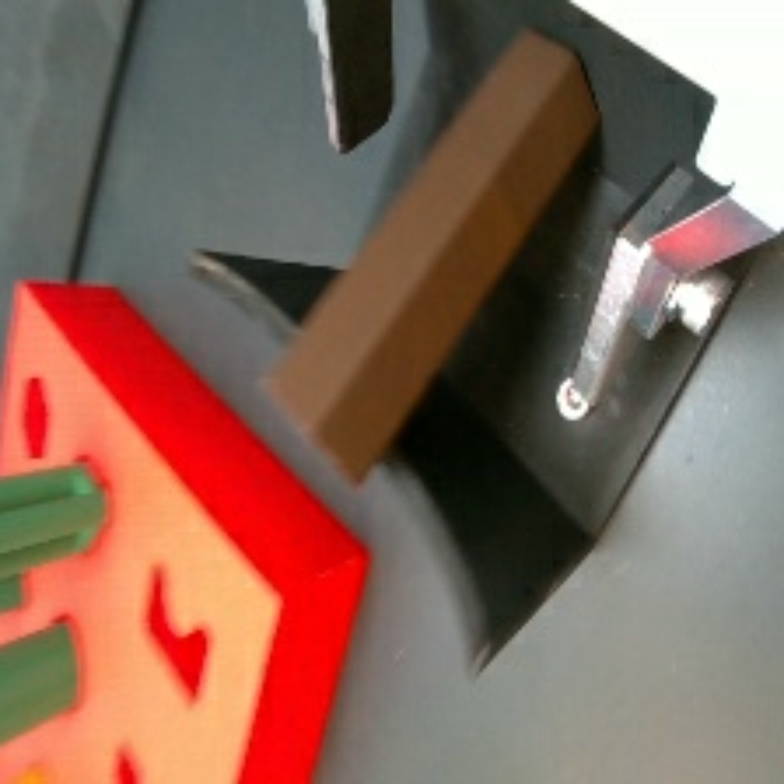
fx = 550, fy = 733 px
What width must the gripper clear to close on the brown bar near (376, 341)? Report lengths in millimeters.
29 millimeters, roughly.
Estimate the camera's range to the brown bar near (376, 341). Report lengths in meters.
About 0.124 meters.
